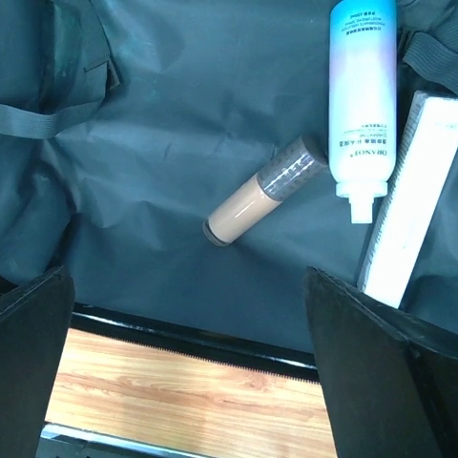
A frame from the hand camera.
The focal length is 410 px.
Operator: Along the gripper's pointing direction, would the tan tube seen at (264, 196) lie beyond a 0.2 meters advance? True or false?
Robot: false
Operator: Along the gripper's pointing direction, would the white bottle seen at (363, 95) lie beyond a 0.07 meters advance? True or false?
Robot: true
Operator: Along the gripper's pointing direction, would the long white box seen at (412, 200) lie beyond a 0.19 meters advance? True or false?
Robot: false
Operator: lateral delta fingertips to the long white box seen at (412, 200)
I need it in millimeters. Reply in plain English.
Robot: Relative to the jaws, the side-to-side position of the long white box seen at (412, 200) is 161 millimeters right.
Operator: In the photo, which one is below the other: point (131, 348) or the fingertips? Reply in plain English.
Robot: In the photo, point (131, 348) is below the fingertips.
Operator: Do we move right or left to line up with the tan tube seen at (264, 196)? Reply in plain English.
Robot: For alignment with the tan tube seen at (264, 196), the direction of travel is right.
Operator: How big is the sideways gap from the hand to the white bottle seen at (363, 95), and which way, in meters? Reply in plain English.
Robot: Lining my fingers up with the white bottle seen at (363, 95) takes a sideways move of 0.125 meters right.
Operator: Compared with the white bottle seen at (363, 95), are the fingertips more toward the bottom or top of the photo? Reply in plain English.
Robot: The fingertips are closer to the bottom edge than the white bottle seen at (363, 95).
